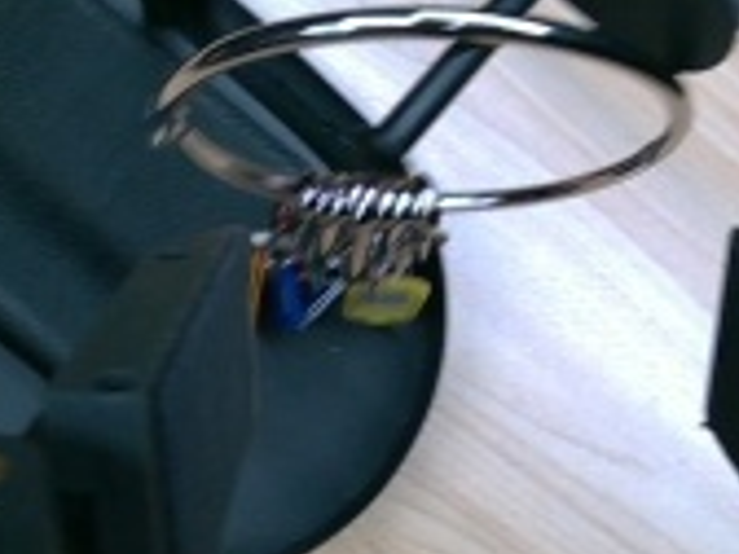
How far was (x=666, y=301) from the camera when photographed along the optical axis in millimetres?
312

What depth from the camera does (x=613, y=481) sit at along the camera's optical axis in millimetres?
300

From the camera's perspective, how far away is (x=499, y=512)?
0.966ft

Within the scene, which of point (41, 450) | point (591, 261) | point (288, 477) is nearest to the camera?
point (41, 450)

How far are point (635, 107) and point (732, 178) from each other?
41mm

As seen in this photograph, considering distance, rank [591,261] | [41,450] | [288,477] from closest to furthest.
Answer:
[41,450] < [288,477] < [591,261]

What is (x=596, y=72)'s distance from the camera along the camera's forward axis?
1.064ft

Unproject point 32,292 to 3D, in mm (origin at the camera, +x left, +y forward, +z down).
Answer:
(100, 288, 5)

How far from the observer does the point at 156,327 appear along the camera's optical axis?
0.08 metres

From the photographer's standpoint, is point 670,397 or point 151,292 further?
point 670,397

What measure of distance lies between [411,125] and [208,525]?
0.05 metres

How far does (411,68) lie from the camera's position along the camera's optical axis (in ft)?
1.04

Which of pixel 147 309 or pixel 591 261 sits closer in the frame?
pixel 147 309

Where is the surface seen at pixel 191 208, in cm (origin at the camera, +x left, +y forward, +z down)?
(5.5, 29.8, -2.1)

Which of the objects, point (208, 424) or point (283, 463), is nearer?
point (208, 424)

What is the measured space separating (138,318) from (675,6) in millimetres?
79

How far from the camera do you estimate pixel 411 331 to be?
0.30 m

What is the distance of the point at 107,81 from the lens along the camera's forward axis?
0.30 metres

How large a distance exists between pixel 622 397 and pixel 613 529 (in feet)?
0.14

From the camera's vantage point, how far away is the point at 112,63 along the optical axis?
0.995 feet

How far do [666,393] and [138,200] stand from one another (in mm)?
178

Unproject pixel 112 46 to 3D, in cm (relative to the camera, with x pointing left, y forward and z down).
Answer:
(8.1, 30.4, -7.3)
